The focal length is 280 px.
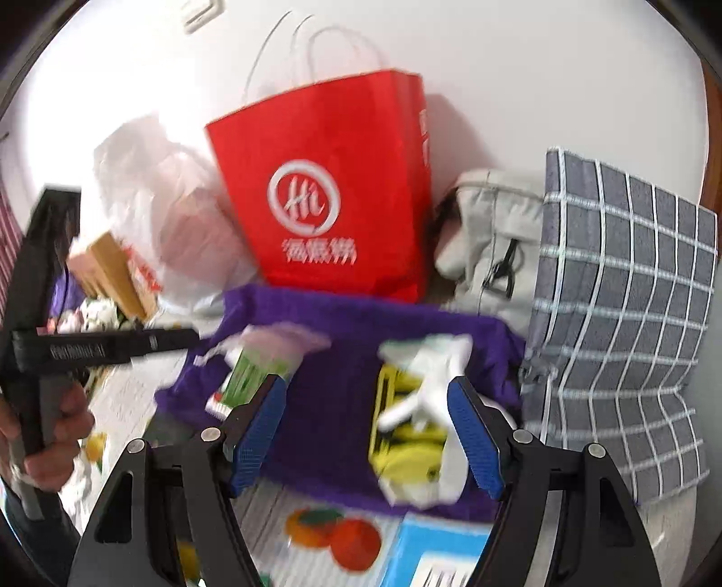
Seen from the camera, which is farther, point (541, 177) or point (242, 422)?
point (541, 177)

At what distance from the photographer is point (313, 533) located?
0.570 ft

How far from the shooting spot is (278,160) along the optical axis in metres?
0.243

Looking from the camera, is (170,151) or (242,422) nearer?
(242,422)

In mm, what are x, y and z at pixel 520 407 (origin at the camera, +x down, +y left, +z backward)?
(86, -132, -202)

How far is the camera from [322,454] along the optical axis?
225mm

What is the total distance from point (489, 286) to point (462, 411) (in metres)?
0.202

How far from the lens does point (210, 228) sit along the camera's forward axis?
0.336m

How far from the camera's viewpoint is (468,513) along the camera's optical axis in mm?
137

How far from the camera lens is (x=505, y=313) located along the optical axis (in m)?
0.264

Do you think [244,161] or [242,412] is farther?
[244,161]

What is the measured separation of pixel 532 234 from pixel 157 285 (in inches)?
18.80

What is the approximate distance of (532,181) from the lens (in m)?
0.203

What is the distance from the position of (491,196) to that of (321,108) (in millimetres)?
175

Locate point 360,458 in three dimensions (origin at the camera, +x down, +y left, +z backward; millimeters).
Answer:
(132, 6, -216)

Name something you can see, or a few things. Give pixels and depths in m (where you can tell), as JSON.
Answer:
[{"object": "white soft glove", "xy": [429, 379], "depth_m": 0.186}, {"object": "grey checked cushion", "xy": [622, 316]}]

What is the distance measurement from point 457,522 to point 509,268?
0.742 ft

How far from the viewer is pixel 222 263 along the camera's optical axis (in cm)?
35.6
